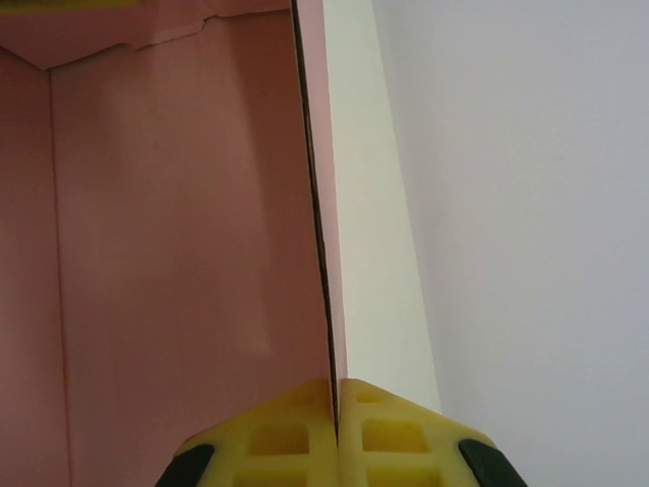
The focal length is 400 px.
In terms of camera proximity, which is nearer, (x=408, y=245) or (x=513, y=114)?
(x=513, y=114)

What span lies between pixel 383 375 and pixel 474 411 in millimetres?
234

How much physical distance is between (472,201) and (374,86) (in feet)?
0.54

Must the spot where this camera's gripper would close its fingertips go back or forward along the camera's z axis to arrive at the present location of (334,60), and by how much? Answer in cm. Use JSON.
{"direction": "forward", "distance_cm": 22.5}

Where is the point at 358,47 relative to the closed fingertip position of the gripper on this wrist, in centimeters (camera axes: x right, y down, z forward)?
(2.8, -21.6, 26.9)

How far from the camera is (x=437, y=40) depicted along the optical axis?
39.5 cm

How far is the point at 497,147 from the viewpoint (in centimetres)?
40.8

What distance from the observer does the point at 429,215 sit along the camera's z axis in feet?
1.53

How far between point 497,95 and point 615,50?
3.82 inches

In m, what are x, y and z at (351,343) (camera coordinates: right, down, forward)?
(0.020, 0.082, 0.325)

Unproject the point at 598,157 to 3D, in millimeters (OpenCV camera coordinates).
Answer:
(258, -81, 371)

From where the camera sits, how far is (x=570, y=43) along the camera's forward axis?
0.35m

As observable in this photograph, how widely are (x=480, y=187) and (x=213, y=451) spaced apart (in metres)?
0.42

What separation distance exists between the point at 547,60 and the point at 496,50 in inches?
1.82

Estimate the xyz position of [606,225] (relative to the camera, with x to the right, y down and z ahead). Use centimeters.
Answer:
(27.6, -1.8, 38.6)

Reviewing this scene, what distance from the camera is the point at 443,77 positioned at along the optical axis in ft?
1.33

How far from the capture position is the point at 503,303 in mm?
464

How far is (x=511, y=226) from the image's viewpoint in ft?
1.41

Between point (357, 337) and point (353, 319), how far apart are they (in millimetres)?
19

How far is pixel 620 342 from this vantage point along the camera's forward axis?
41.4 cm

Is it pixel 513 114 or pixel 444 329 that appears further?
pixel 444 329

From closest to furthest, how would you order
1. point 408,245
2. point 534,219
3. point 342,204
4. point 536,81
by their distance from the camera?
point 342,204 → point 536,81 → point 534,219 → point 408,245

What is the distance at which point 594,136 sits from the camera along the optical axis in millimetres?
366

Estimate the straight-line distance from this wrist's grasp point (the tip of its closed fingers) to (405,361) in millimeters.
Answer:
365

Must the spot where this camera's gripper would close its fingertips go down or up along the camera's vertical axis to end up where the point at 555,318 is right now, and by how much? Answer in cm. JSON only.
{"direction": "down", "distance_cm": 4.8}

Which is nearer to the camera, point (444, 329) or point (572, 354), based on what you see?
point (572, 354)

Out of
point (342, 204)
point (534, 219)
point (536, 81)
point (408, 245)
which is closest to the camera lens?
point (342, 204)
